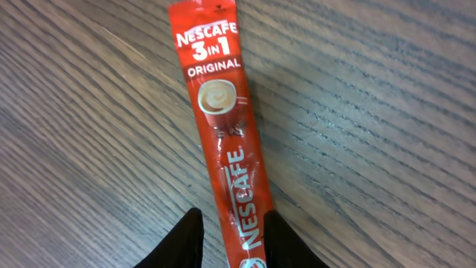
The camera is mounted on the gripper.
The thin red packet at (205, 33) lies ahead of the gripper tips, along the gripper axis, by 5 centimetres.
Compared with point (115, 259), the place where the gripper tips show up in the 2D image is higher.
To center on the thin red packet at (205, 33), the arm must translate left.
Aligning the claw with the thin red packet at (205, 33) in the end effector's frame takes 1 centimetre to the left and 7 centimetres up.
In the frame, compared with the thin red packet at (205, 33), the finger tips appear lower.
